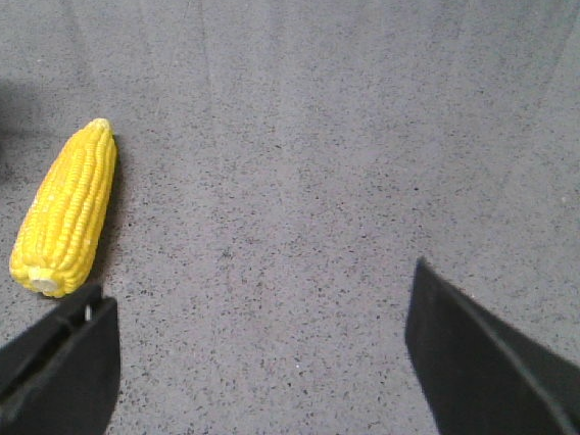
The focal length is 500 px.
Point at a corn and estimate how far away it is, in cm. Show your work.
Location: (54, 248)
Edges: (36, 194), (104, 216)
Size in the image = √((104 - 36)² + (216 - 194)²) = 71 px
Real size ≈ 4.9 cm
Distance = focal length · real size / size in the image = 500 · 4.9 / 71 = 34.5 cm
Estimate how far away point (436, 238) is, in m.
0.38
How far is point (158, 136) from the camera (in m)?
0.48
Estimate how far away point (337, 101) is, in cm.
51.5
